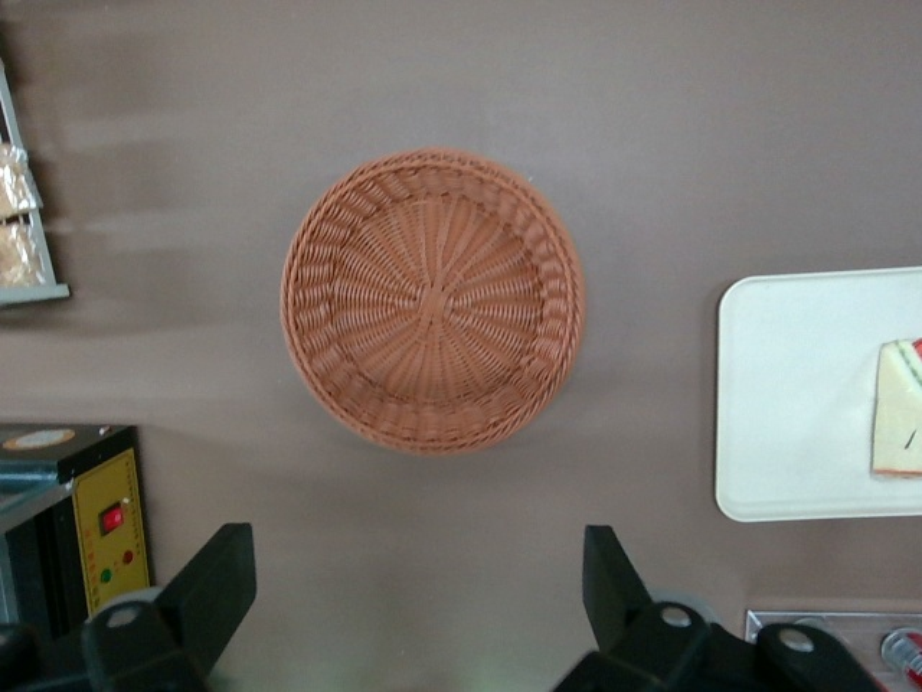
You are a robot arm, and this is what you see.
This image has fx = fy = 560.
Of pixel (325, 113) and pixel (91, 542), pixel (325, 113) is lower.
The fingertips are 43.9 centimetres off the tabletop.
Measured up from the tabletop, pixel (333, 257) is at 2.3 centimetres.
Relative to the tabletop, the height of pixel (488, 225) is 1.6 centimetres.
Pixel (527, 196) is 6.1 centimetres above the tabletop.
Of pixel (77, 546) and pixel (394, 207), pixel (77, 546) is higher.
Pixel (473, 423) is 3.9 centimetres above the tabletop.
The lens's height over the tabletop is 59.0 centimetres.
